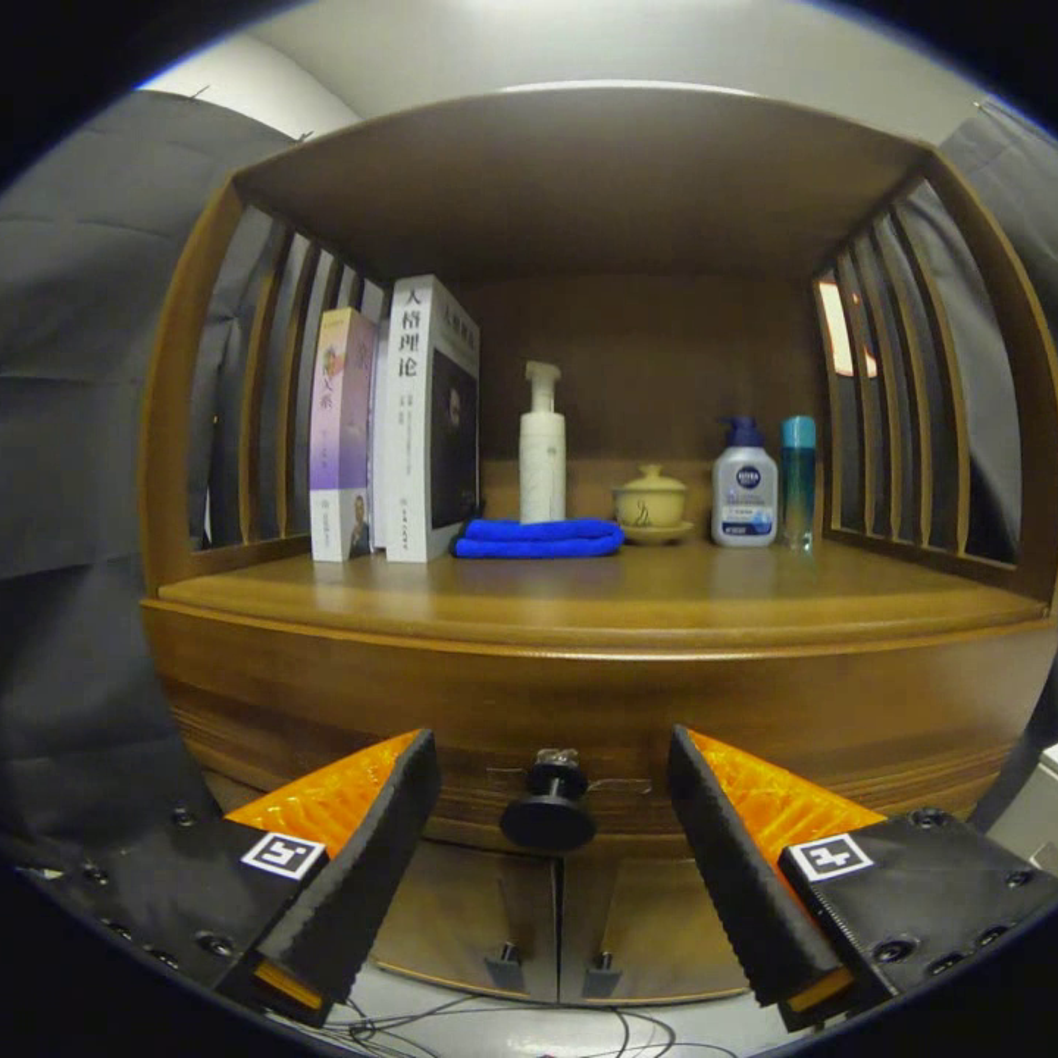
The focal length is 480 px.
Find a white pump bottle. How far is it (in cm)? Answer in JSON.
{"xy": [541, 448], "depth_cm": 42.7}
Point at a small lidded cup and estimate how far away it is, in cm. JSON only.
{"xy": [651, 504], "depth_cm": 43.1}
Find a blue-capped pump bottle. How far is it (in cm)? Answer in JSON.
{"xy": [744, 488], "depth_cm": 41.8}
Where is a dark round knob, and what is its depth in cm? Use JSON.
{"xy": [550, 808], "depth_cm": 14.9}
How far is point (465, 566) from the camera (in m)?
0.34
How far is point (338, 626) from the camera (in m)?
0.21
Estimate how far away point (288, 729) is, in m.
0.21
